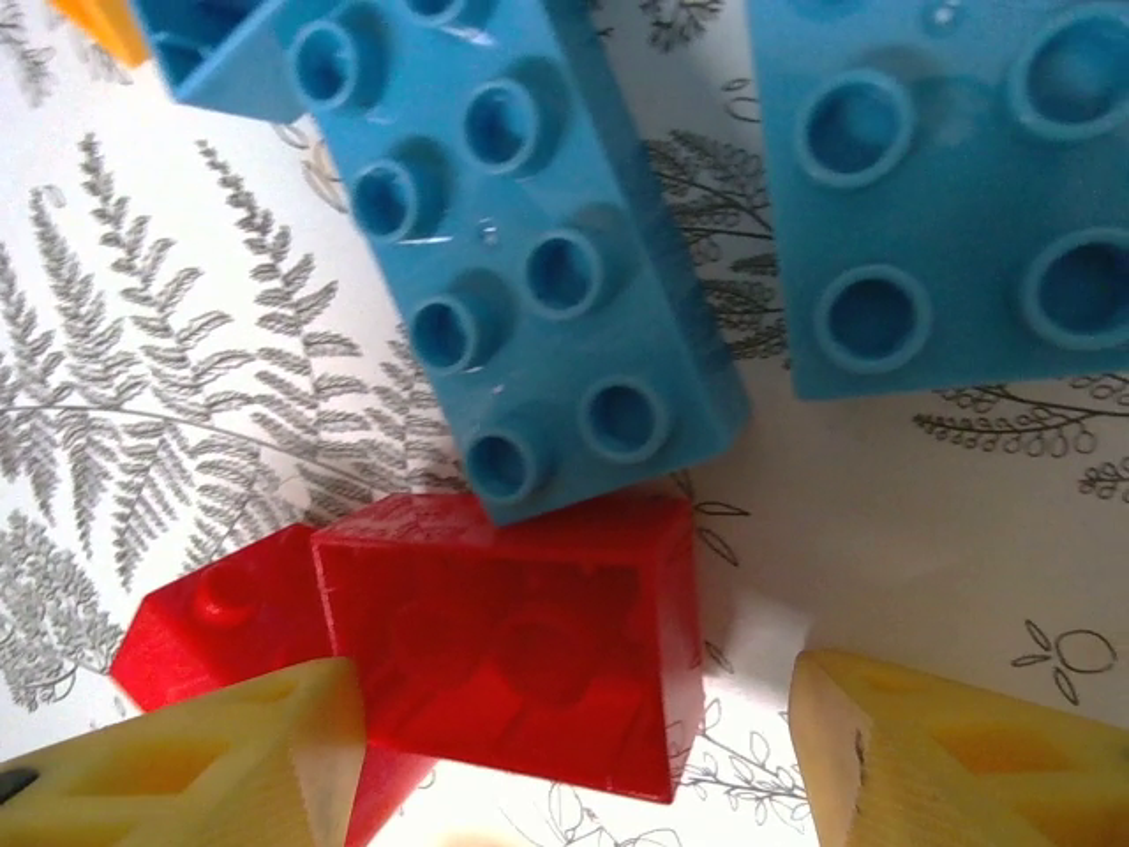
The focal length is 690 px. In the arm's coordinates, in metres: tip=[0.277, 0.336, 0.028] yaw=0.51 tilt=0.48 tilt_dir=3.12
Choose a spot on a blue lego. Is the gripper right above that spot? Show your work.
Blue lego: pixel (946, 136)
Going straight down, the gripper lands at: (578, 685)
Gap right in the image ≈ 0.039 m
Gap up in the image ≈ 0.065 m
Image right, in the arm's axes = (cos(yaw), sin(yaw)) = (cos(0.51), sin(0.51)) = (0.873, 0.488)
Image up, in the arm's axes = (-sin(yaw), cos(yaw)) = (-0.488, 0.873)
Move = gap right × image right + gap up × image up = 0.039 × (0.873, 0.488) + 0.065 × (-0.488, 0.873) = (0.002, 0.076) m
Goal = tip + move = (0.277, 0.336) + (0.002, 0.076) = (0.279, 0.412) m
Distance to move = √(0.002² + 0.076²) = 0.076 m
Lined up (within 0.02 m)? 0.076 ≥ 0.02, so no
